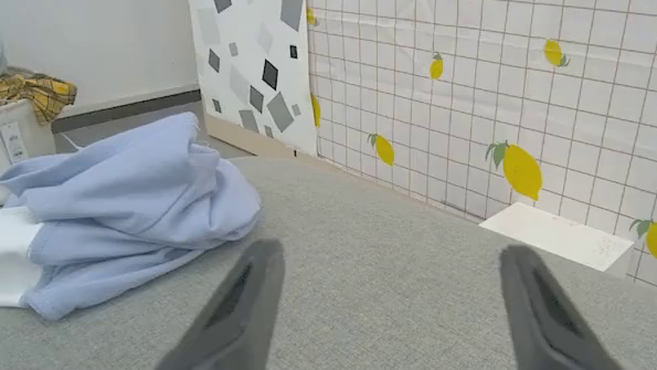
Question: How long would a straight line from the surface at 557,226 to the surface at 97,192 be? Give it in m.
Answer: 0.757 m or so.

Question: How long would a straight line from the surface at 416,297 to the surface at 176,189 be? Give it in m.
Answer: 0.175 m or so.

Question: How long would a straight line from the surface at 320,338 to the surface at 352,0 be? Give it in m.
Answer: 0.938 m or so.

Question: Estimate how far from the lens the surface at 352,0 is. Give it in m.
Answer: Close to 1.131 m.

Question: distance camera the surface at 557,226
Give it in m.
Answer: Close to 0.891 m.

Question: So how far away from us is the surface at 81,325 in this picture? Give it in m.
Answer: Close to 0.353 m.

Question: Does the surface at 416,297 lie beyond 0.82 m of the camera? Return a boolean.
Answer: false

